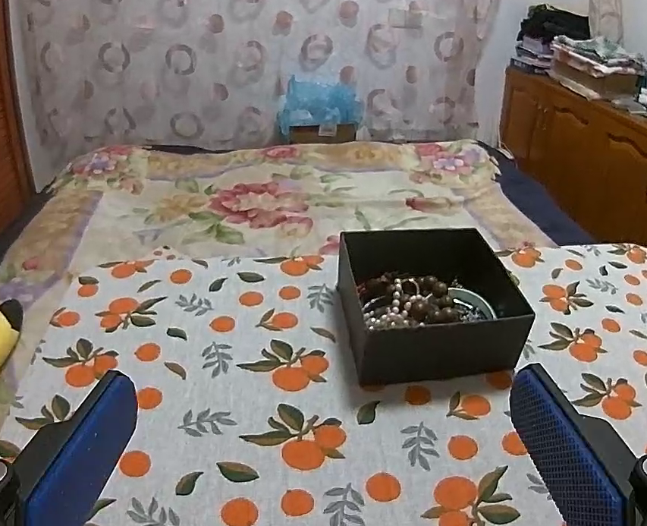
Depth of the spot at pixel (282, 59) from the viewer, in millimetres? 2012 millimetres.
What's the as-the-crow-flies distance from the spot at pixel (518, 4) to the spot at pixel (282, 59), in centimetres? 124.3 centimetres.
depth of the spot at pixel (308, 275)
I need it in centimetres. 44.3 centimetres.
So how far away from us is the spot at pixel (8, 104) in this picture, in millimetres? 1023 millimetres.
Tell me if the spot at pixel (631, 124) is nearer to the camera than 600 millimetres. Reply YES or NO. NO.
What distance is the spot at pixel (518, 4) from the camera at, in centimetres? 196.2 centimetres.
